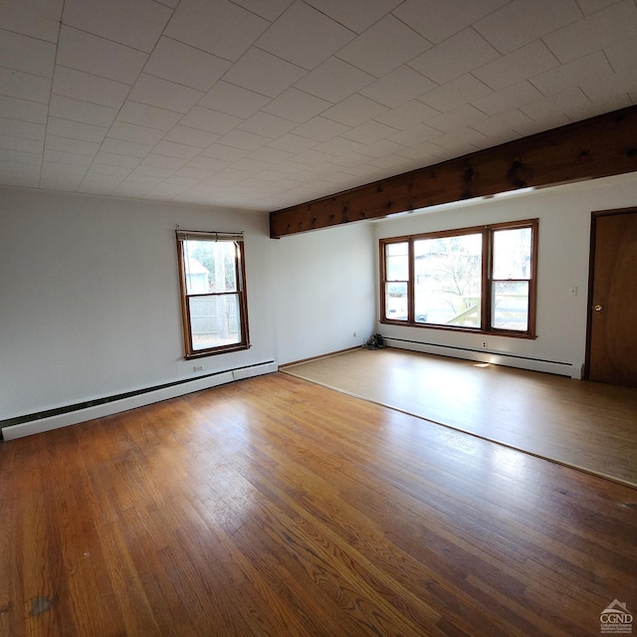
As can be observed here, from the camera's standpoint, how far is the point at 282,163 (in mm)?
3141

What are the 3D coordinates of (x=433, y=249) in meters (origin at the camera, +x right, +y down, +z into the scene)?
(2.15, -1.29, 6.47)

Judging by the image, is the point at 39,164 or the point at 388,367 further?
the point at 388,367

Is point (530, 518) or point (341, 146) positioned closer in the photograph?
point (530, 518)

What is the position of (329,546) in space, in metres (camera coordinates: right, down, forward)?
(0.07, 1.32, 2.00)

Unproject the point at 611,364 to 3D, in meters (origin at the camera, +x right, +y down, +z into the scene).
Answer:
(3.83, 0.61, 4.52)

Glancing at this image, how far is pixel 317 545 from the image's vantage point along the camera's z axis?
201 cm

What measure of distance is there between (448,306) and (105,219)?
5511mm

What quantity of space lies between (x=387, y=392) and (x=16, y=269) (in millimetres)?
4422

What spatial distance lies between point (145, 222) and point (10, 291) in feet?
5.25

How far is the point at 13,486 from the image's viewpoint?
2.77 m

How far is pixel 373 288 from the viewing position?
7.46 metres

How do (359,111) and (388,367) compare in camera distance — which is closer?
(359,111)

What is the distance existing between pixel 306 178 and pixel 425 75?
1951mm

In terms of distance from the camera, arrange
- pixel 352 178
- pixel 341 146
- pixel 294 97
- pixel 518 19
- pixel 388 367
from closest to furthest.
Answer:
pixel 518 19
pixel 294 97
pixel 341 146
pixel 352 178
pixel 388 367

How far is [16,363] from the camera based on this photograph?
12.0 ft

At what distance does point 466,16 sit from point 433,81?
0.48 metres

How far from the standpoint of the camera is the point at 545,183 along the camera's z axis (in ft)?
8.86

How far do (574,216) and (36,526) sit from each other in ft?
21.2

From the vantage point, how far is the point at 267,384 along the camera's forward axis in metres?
5.12

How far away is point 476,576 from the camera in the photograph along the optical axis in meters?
1.76

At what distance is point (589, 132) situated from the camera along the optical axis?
2449 millimetres

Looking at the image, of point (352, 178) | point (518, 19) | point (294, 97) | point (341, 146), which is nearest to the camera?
point (518, 19)
